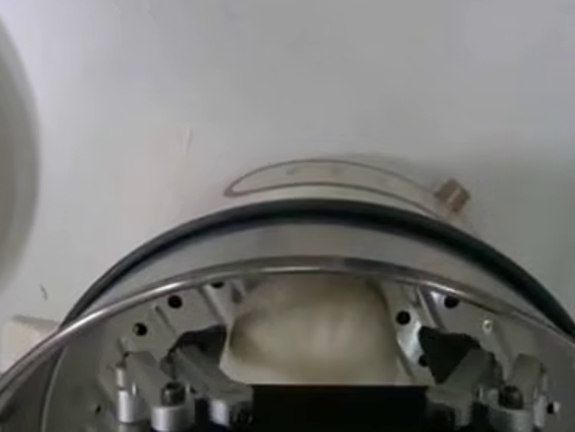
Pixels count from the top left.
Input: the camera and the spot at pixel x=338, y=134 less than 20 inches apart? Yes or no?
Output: yes
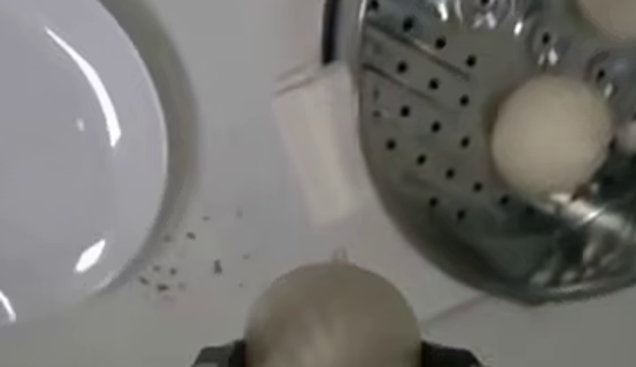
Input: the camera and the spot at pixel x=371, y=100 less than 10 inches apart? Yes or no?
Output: no
